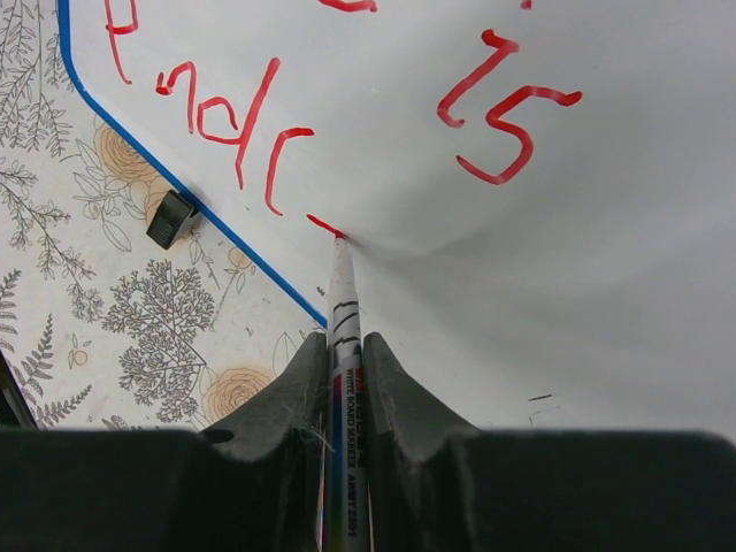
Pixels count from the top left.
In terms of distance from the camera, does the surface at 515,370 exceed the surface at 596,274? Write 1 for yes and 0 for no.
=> 1
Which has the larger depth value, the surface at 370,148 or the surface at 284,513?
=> surface at 370,148
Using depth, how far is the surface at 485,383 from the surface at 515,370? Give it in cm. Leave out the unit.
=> 1.7
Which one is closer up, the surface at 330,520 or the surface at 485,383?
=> surface at 330,520
